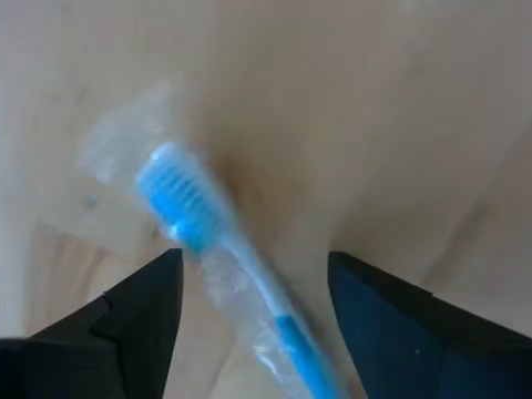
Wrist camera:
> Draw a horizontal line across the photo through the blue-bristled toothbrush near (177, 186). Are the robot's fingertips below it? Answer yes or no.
Yes
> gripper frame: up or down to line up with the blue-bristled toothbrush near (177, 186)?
up
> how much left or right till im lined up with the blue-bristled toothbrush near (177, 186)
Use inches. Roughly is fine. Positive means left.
+1
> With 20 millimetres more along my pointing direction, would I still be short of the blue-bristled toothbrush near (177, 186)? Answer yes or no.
No
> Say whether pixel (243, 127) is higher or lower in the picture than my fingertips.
Higher
